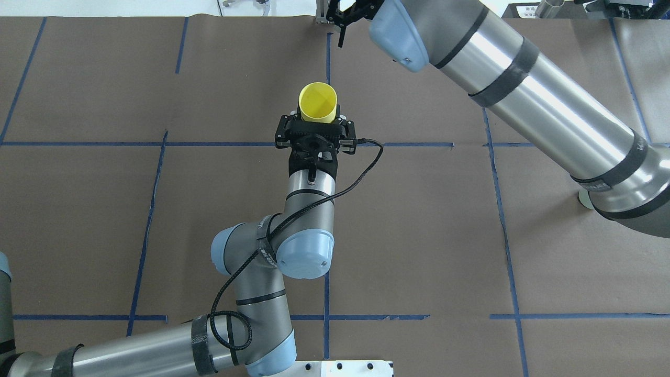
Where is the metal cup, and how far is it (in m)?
(547, 9), 1.077 m
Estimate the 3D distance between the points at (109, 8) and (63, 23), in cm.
20.2
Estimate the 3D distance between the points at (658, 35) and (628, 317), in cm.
79.9
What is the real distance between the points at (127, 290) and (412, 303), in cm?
59.9
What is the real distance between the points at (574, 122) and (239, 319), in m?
0.486
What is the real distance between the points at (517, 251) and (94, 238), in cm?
93.7
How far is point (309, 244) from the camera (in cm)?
48.3
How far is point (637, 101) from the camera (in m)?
0.942
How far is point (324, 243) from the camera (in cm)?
49.7
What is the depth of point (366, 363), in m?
0.717
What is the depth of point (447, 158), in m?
0.890
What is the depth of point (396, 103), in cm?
94.0
